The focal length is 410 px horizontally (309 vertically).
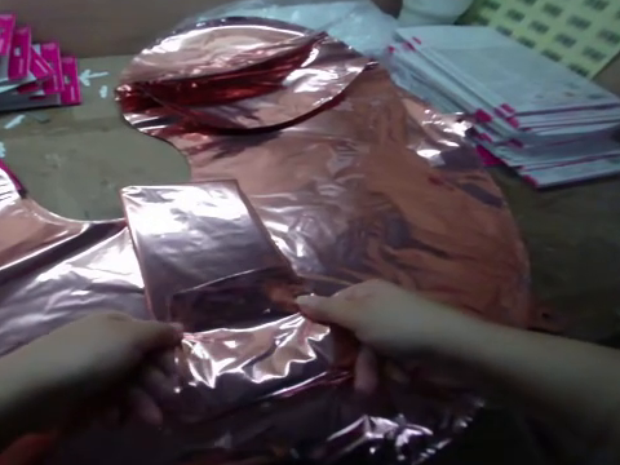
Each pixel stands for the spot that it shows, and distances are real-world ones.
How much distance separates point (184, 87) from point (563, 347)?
44.5 centimetres

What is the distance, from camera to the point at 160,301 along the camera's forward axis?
0.291 m

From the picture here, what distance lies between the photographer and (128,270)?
0.316m

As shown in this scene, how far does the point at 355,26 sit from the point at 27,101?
414 millimetres

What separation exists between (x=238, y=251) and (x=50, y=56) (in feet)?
1.333

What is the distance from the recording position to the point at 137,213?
325 millimetres

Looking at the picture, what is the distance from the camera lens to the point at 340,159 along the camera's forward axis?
0.449m

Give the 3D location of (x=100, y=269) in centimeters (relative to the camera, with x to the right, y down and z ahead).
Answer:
(-16.6, 4.1, 30.9)

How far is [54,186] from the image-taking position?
1.137ft

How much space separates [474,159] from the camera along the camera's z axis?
477 mm

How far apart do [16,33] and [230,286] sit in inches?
18.15

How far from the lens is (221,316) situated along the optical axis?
29.9cm

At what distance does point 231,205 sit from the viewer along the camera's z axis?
35.3cm

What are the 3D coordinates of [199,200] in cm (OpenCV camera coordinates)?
(-9.6, -3.6, 34.5)

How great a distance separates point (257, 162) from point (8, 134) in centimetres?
27.3

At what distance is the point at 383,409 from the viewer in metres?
0.298

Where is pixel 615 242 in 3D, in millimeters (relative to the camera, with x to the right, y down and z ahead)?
(260, 7, 441)

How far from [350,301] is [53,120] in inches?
15.58
